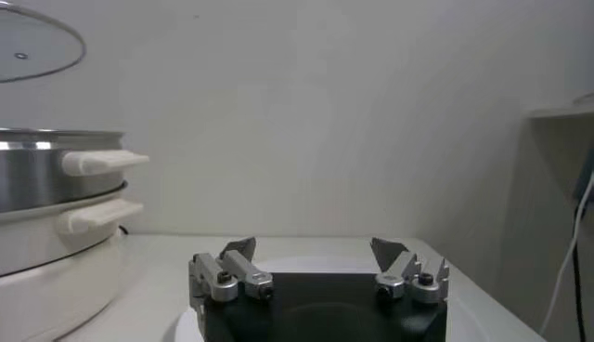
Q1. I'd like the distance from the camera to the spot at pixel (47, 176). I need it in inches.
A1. 11.3 inches.

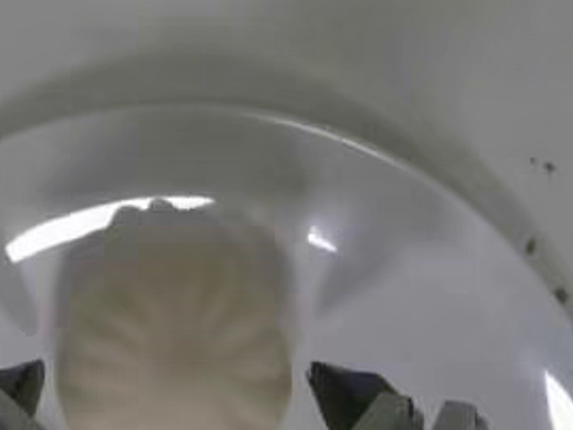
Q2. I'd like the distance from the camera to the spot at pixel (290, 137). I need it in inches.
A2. 9.4 inches.

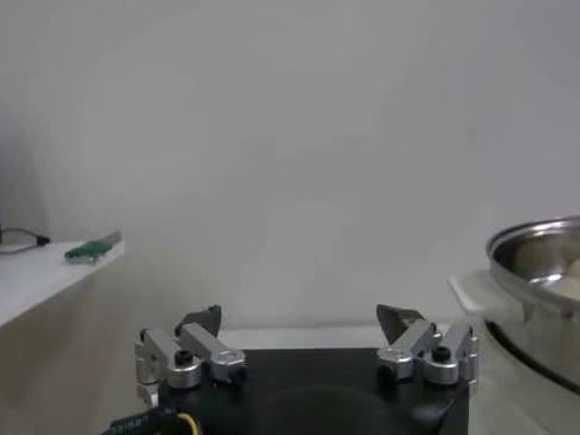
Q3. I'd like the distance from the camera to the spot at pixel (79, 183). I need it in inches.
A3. 29.0 inches.

